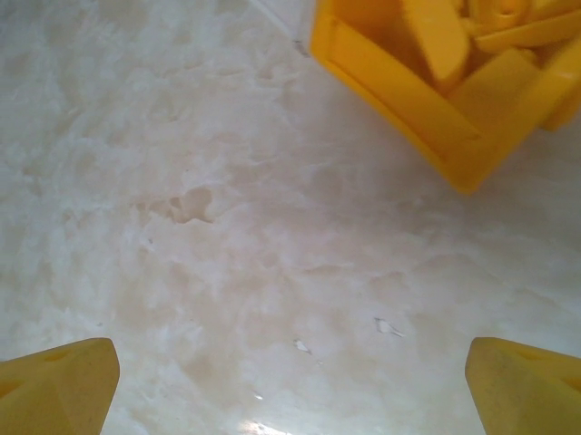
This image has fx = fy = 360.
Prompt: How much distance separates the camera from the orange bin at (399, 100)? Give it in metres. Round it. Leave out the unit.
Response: 0.17

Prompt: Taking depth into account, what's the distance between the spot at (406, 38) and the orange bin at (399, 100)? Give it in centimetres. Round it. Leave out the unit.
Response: 6

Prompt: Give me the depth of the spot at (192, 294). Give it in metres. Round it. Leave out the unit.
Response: 0.25

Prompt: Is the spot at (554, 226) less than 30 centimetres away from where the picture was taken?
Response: Yep.

